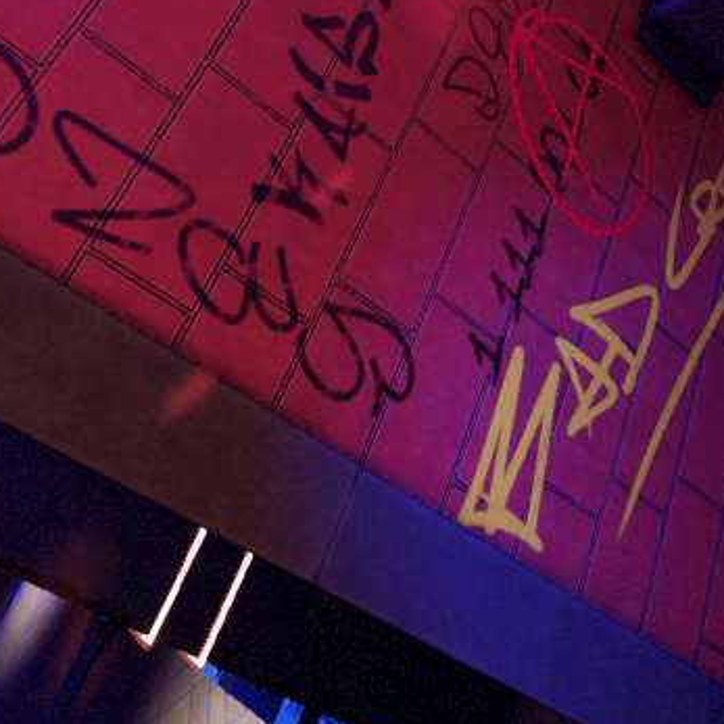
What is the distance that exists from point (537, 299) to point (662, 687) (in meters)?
2.03

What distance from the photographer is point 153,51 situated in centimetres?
256

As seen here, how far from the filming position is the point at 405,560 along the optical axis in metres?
2.98

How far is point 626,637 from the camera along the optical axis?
3.72 m

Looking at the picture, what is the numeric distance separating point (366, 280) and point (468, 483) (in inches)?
43.3

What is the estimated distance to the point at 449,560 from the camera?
10.2ft

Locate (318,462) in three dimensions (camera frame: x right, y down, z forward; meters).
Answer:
(-0.19, 0.39, 2.76)

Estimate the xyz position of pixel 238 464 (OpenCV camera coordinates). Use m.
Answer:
(-0.48, 0.38, 2.56)

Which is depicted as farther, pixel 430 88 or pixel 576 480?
pixel 576 480

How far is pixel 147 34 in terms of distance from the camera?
8.36ft

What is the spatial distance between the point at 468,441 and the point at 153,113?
6.97 ft

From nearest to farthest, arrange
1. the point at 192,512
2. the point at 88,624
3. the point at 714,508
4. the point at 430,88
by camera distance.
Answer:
the point at 192,512
the point at 430,88
the point at 714,508
the point at 88,624

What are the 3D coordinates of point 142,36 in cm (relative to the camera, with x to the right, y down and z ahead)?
(-91, -136, 254)

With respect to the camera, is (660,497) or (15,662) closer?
(660,497)

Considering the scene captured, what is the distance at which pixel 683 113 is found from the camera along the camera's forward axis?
466 cm

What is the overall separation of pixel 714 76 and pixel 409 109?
102 inches

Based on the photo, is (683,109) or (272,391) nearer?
(272,391)

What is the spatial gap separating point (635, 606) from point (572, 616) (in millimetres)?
698

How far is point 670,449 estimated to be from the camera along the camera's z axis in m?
4.30

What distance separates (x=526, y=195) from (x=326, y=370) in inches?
64.3

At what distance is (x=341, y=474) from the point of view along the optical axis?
2815mm

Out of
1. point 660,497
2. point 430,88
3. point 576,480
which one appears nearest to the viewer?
point 430,88

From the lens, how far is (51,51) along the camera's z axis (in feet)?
7.64
